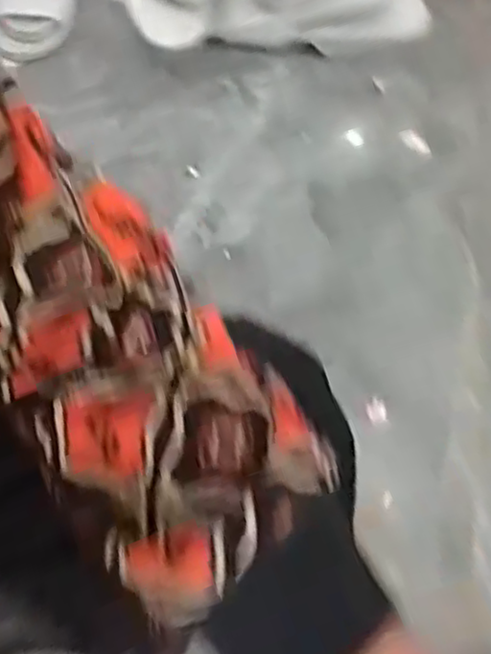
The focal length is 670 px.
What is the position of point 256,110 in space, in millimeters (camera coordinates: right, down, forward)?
(15, -287, 846)

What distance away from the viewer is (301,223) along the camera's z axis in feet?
2.691

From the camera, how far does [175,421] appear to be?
0.254m

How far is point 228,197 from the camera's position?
814 mm

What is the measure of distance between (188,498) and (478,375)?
62.9 centimetres

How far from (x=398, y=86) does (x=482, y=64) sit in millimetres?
191

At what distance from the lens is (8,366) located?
0.836 ft

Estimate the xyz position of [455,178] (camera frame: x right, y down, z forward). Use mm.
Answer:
(264, -195, 862)

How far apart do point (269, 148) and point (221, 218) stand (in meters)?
0.124

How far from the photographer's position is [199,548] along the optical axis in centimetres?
23.8

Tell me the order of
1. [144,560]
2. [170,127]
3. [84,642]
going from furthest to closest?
[170,127]
[84,642]
[144,560]

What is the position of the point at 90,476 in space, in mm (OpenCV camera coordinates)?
(-58, 52, 260)

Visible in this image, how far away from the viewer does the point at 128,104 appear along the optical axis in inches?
31.80

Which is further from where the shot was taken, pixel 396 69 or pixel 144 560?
pixel 396 69

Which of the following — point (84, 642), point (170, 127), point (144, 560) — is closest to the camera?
point (144, 560)

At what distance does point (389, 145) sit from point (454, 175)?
8.7 centimetres

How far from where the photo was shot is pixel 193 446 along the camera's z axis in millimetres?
253

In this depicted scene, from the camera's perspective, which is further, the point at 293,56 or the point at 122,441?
the point at 293,56

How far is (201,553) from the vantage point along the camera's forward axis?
0.778 feet

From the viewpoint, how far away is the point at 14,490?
1.086 feet

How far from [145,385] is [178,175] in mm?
587

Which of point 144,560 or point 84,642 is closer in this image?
point 144,560

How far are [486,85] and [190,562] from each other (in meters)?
0.938
